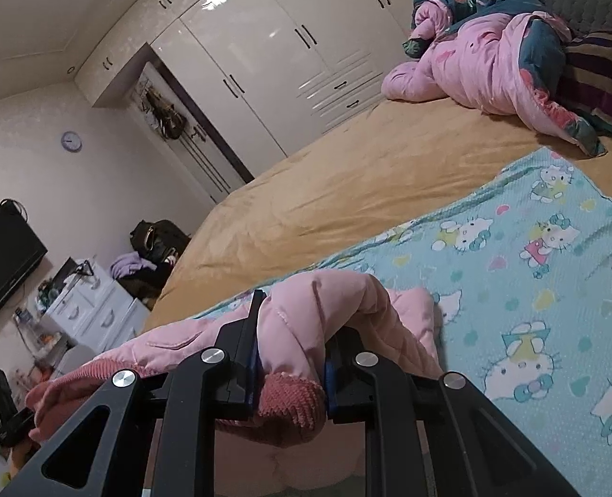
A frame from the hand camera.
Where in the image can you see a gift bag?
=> can't see any gift bag
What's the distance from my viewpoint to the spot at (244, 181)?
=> 10.1 feet
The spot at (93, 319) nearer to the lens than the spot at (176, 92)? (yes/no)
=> yes
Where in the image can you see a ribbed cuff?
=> (292, 396)
